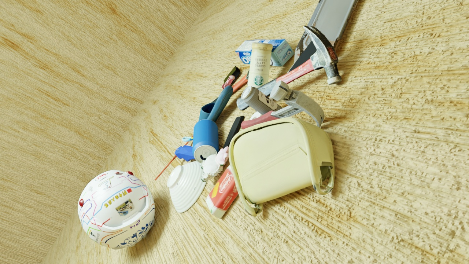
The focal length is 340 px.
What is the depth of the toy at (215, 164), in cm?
93.7
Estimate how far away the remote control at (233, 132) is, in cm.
98.8
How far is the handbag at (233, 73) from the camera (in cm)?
129.9
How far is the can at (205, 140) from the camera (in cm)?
103.7
